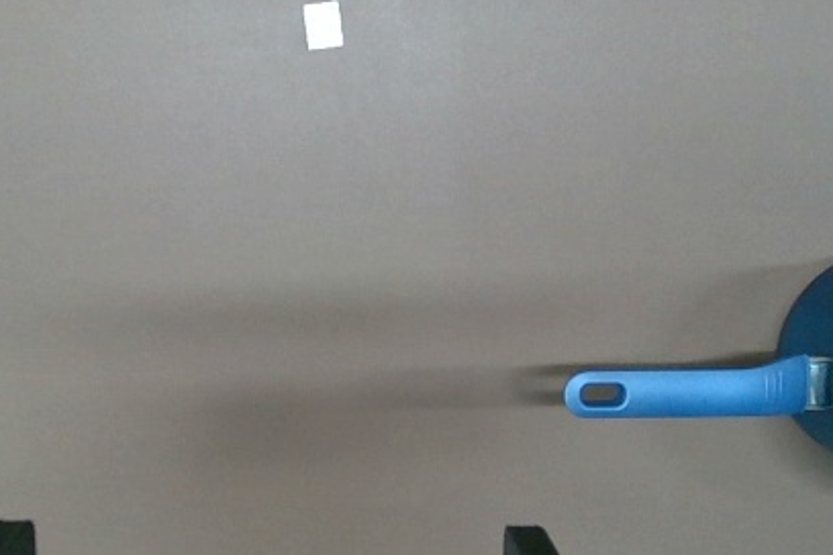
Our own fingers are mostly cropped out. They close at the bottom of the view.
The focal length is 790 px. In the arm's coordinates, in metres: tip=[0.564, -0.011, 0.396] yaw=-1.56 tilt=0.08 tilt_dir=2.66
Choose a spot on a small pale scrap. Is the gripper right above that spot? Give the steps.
Small pale scrap: pixel (323, 19)
Where the gripper would land: (329, 240)
Error right in the picture ≈ 0.000 m
Error up in the picture ≈ 0.153 m
Picture right, in the arm's axes = (cos(yaw), sin(yaw)) = (cos(-1.56), sin(-1.56)) = (0.011, -1.000)
Picture up, in the arm's axes = (-sin(yaw), cos(yaw)) = (1.000, 0.011)
Move = error right × picture right + error up × picture up = 0.000 × (0.011, -1.000) + 0.153 × (1.000, 0.011) = (0.153, 0.002) m
New position = tip + move = (0.564, -0.011) + (0.153, 0.002) = (0.717, -0.009) m
Distance to move = √(0.153² + 0.002²) = 0.153 m
Lined up (within 0.02 m)? 0.153 ≥ 0.02, so no
